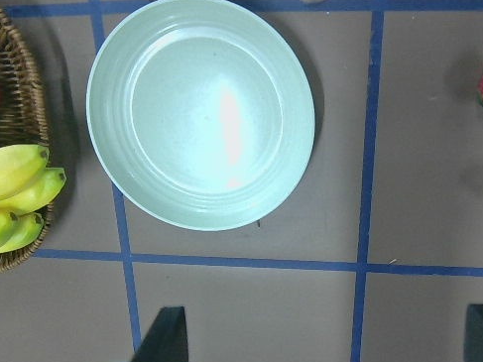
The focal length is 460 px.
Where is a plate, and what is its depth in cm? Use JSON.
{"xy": [200, 108], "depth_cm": 40.5}
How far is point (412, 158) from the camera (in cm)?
40.9
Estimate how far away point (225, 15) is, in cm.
36.4
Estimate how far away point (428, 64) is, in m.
0.381
